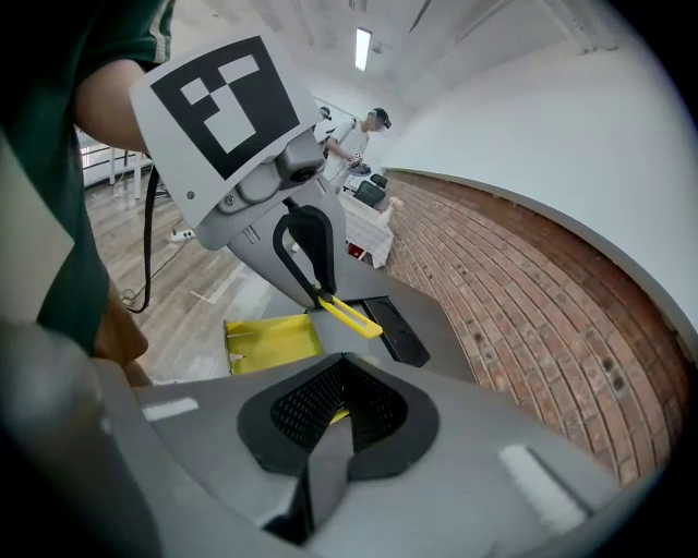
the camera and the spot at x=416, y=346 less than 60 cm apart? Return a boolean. True
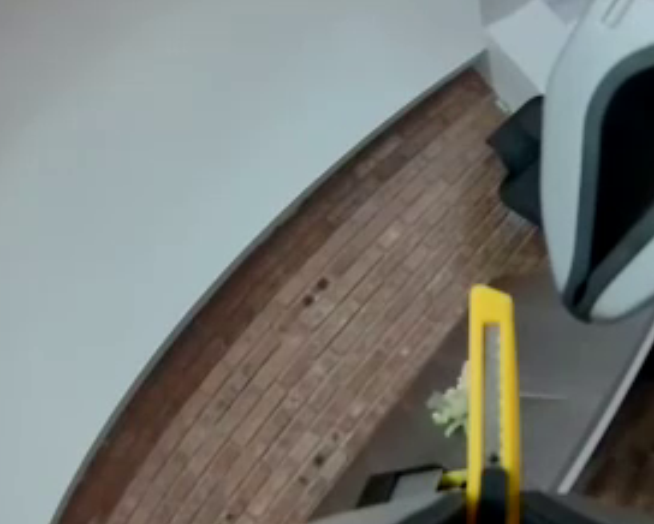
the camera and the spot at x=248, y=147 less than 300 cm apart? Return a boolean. True
